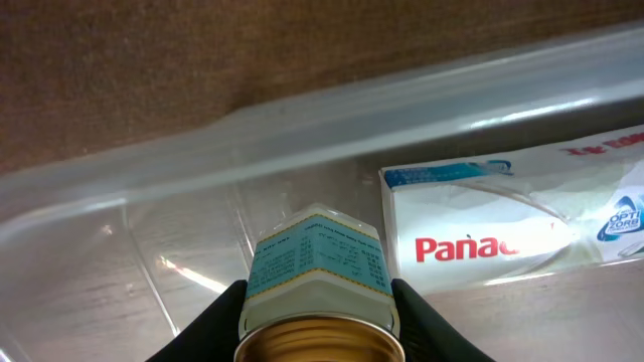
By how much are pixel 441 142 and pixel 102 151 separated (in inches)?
5.90

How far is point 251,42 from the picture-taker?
0.128m

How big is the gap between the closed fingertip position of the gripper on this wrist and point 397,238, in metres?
0.039

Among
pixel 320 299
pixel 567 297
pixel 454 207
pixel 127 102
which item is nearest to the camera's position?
pixel 320 299

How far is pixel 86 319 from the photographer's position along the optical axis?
18.0cm

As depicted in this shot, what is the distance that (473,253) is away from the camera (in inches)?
4.64

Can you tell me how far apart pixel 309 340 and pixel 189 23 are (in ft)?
0.395

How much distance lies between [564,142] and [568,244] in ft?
0.140

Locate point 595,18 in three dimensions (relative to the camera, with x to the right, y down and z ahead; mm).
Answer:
(104, -62, 124)

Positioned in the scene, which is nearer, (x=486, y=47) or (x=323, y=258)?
(x=323, y=258)

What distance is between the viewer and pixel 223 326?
0.071 metres

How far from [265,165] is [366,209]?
51 millimetres

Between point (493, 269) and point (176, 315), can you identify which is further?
point (176, 315)

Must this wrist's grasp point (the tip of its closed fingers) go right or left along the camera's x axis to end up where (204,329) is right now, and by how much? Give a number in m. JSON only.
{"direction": "left", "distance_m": 0.023}

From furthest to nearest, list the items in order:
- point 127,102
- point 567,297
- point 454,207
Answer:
point 567,297 > point 127,102 > point 454,207

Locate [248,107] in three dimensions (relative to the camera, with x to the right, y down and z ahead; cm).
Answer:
(-3.2, -3.1, 13.6)

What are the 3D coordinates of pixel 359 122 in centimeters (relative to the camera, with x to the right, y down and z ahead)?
(1.5, -2.5, 13.8)

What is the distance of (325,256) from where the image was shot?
8.2cm

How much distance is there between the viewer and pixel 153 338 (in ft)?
0.607

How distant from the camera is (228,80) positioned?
0.133 meters

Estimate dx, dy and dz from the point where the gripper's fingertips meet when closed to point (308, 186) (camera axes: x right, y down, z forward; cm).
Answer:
(-0.6, -3.2, 5.5)

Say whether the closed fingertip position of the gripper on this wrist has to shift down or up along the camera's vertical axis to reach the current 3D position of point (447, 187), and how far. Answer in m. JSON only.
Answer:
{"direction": "up", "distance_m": 0.032}

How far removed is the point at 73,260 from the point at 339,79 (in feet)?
0.528

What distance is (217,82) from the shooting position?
0.133m

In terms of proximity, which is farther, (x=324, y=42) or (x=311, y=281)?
(x=324, y=42)

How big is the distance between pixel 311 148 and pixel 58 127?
11.0cm

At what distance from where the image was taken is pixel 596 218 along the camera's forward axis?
0.366 feet
